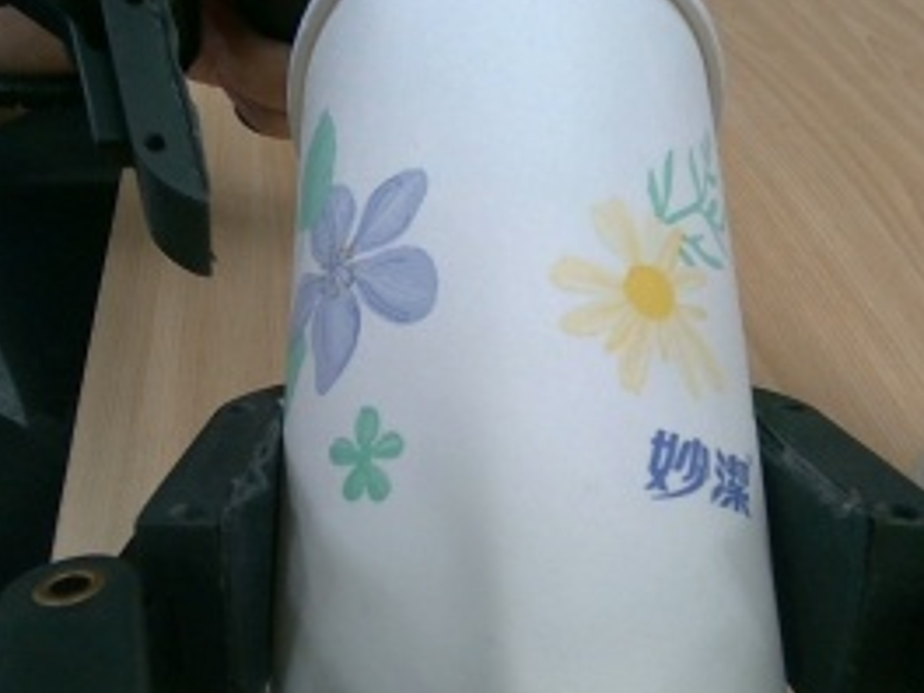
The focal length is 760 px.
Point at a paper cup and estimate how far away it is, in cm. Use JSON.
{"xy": [526, 586], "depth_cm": 6.6}
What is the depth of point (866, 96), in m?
0.371
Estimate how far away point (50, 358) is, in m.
0.468
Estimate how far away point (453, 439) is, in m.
0.070
